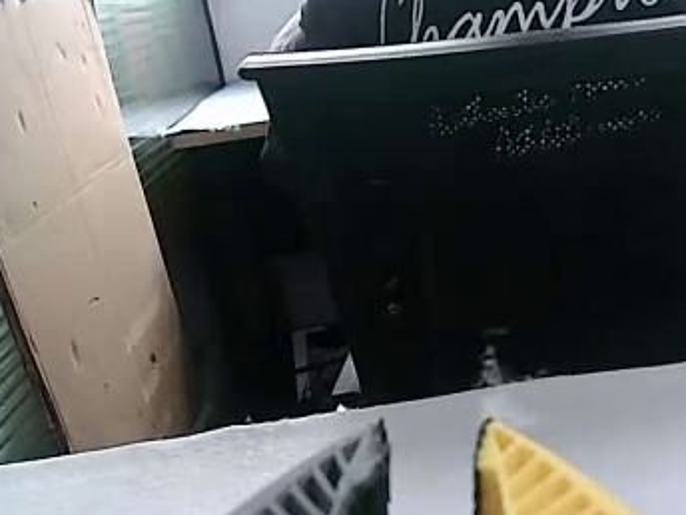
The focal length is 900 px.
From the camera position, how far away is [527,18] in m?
0.720

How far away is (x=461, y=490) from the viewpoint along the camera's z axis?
0.404m

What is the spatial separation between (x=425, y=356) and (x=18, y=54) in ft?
2.085

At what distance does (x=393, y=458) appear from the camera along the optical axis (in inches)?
17.48

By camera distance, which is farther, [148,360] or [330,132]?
[148,360]

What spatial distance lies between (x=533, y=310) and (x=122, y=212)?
2.533 ft

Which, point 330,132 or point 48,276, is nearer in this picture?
point 330,132

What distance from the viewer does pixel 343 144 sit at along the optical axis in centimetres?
57.3

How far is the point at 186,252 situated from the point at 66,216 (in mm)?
380

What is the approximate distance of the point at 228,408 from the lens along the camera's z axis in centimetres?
156.8

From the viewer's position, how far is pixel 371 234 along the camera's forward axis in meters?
0.609

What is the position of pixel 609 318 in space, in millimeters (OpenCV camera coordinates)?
(188, 43, 619)

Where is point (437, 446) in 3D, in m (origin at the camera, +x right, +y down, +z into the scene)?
(0.047, 0.094, 0.447)

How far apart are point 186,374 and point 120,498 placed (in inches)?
37.41

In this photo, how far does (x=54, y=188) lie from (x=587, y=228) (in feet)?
2.298

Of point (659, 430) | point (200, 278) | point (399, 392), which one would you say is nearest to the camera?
point (659, 430)

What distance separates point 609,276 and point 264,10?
1349mm

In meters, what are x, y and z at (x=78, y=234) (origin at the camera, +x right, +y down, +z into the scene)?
(-0.314, -0.027, 1.134)

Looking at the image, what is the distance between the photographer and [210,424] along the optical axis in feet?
4.833

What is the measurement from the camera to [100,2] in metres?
1.332

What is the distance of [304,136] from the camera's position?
57.2cm

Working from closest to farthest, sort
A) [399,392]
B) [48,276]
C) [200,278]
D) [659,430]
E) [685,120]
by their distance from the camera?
[659,430] < [685,120] < [399,392] < [48,276] < [200,278]

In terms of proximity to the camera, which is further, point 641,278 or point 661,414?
point 641,278
